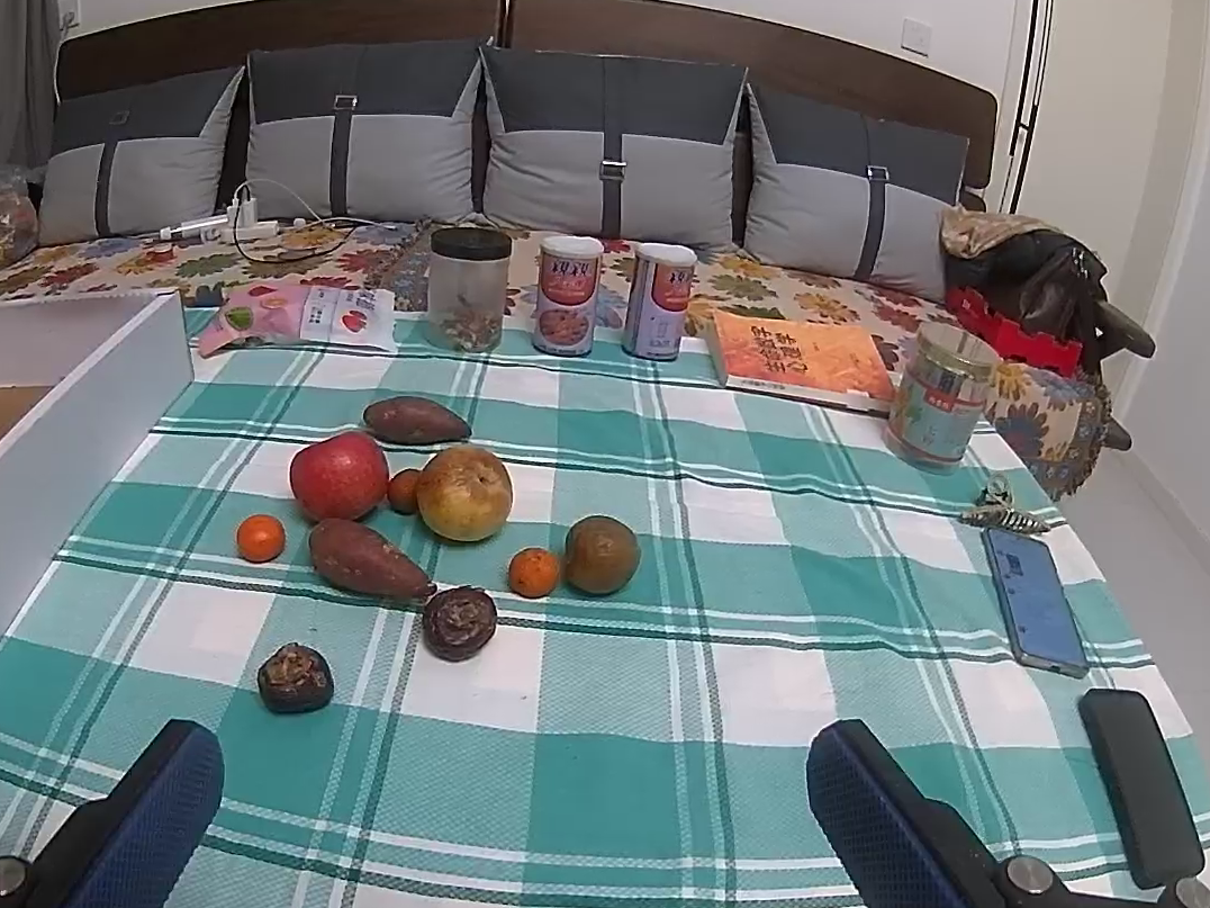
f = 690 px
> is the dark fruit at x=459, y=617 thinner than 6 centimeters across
Yes
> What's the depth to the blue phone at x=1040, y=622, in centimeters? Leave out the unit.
41.9
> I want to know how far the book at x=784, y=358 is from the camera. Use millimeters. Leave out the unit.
699
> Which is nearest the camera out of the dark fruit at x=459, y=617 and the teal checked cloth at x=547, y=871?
teal checked cloth
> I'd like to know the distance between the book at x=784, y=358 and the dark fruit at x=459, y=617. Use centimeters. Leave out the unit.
50.7
